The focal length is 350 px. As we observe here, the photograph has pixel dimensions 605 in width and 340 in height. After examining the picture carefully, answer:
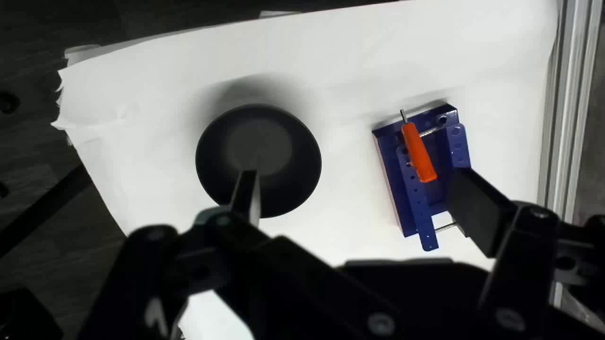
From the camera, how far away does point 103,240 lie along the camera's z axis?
61.26 inches

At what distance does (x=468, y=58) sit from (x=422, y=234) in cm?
27.9

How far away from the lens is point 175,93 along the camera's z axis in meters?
0.507

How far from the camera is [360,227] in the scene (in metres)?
0.598

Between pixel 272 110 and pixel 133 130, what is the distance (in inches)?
8.86

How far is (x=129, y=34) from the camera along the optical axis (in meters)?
1.188

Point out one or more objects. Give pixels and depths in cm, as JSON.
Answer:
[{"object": "metal rail", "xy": [569, 108], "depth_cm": 52.9}, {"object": "white sheet", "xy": [345, 156], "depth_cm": 55.2}]

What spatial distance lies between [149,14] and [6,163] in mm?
832

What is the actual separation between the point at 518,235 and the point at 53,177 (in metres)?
1.679

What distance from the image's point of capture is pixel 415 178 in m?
0.538

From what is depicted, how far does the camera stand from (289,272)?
81 millimetres

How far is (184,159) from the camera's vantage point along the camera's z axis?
21.50 inches

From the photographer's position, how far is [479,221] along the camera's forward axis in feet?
0.447

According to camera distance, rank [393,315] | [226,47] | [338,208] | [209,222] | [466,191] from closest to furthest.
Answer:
[393,315], [209,222], [466,191], [226,47], [338,208]

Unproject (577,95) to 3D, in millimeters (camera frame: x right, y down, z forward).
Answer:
(408, -114, 519)

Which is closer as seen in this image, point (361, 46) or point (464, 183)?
point (464, 183)

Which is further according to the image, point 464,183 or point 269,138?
point 269,138

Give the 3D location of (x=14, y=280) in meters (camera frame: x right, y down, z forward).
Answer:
(-1.361, 0.515, 1.634)
